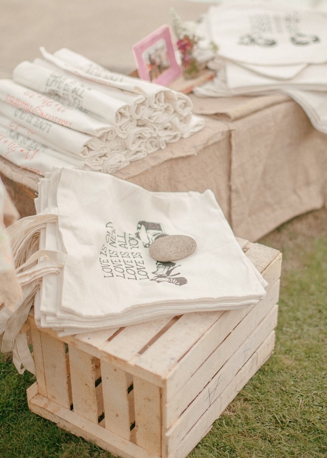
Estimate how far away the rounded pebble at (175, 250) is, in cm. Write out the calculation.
Endpoints: (148, 249), (196, 248)
True size ≈ 12.1 cm
Size in pixels = √((196 - 148)² + (249 - 248)²) = 48 px
Focal length ≈ 530 px
Distance from the camera = focal length · true size / size in pixels = 530 · 12.1 / 48 = 133.6 cm
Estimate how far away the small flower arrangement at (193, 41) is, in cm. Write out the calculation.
Endpoints: (174, 11), (189, 79)
True size ≈ 29.3 cm
Size in pixels = √((189 - 174)² + (79 - 11)²) = 70 px
Distance from the camera = focal length · true size / size in pixels = 530 · 29.3 / 70 = 221.8 cm
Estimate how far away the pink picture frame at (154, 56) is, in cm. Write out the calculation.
Endpoints: (151, 33), (166, 86)
True size ≈ 22.1 cm
Size in pixels = √((166 - 151)² + (86 - 33)²) = 55 px
Distance from the camera = focal length · true size / size in pixels = 530 · 22.1 / 55 = 213.0 cm
